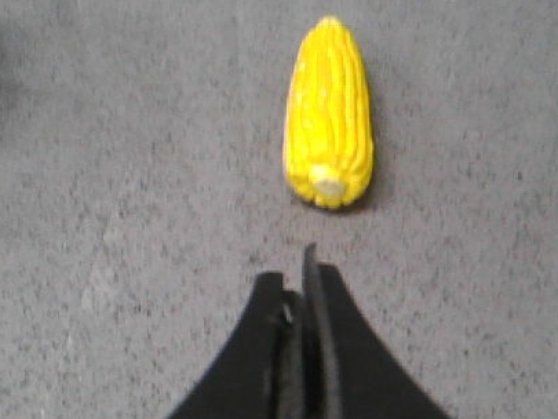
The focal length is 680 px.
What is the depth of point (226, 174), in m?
0.410
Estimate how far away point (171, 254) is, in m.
0.363
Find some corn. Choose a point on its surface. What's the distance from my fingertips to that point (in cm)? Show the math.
Where the fingertips would meet: pixel (303, 321), depth ≈ 11.7 cm
Corn: pixel (328, 144), depth ≈ 36.4 cm
Forward = object depth - fingertip depth = 36.4 - 11.7 = 24.7 cm
Right of the fingertips ≈ 2.0 cm
Down from the fingertips ≈ -2.7 cm
Total distance = √(forward² + right² + down²) = √(24.7² + 2.0² + (-2.7)²) = 24.9 cm
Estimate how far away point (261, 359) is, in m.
0.084
